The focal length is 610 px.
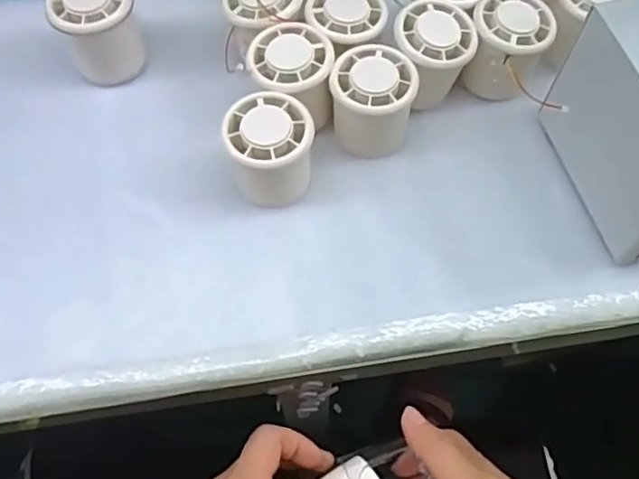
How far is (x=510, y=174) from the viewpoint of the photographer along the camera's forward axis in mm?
425

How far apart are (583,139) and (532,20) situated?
0.294 ft

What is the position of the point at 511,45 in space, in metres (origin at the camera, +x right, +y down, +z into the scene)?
(0.128, -0.130, 0.405)

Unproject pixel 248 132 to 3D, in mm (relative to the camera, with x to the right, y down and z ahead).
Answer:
(-43, -65, 372)

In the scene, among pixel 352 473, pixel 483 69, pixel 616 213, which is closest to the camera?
pixel 352 473

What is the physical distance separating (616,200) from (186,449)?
15.26 inches

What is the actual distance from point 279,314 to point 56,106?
9.15 inches

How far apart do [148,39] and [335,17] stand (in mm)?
152

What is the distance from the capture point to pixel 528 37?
1.336 feet

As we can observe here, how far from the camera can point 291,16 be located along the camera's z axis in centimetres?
41.2

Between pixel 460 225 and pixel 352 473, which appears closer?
pixel 352 473

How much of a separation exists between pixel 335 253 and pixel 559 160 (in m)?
0.170

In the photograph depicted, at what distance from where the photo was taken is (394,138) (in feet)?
1.392

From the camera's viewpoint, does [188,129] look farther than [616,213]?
Yes

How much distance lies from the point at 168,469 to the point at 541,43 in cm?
43.6

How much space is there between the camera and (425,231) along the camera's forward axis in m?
0.413

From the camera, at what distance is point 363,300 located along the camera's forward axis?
38.5 centimetres

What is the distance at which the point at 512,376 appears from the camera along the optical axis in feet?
3.710

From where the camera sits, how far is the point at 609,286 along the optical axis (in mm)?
385

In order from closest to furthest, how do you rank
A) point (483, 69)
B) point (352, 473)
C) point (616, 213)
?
point (352, 473)
point (616, 213)
point (483, 69)

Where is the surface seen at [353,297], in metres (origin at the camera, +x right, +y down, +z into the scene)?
(0.022, 0.037, 0.386)

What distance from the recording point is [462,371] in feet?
3.553

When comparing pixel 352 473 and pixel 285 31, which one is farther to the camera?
pixel 285 31
